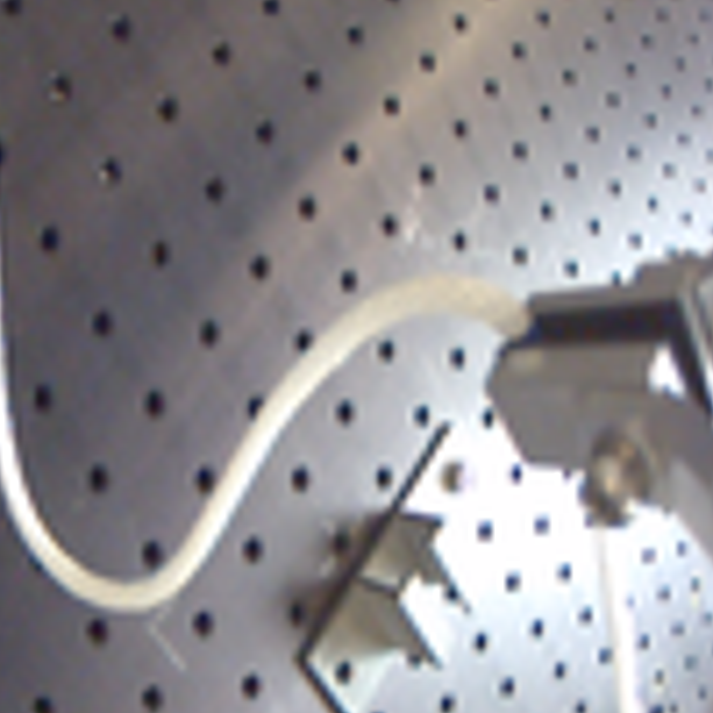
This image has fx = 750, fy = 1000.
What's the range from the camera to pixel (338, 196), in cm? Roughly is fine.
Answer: Roughly 26 centimeters.
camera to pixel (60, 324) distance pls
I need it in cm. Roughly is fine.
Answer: I'd say 20 centimeters.
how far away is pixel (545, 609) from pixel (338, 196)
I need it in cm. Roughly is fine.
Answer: The distance is about 16 centimeters.
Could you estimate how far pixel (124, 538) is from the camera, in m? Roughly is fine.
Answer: I'd say 0.21 meters.
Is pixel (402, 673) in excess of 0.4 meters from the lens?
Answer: no
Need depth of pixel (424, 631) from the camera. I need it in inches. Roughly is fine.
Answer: Around 9 inches.
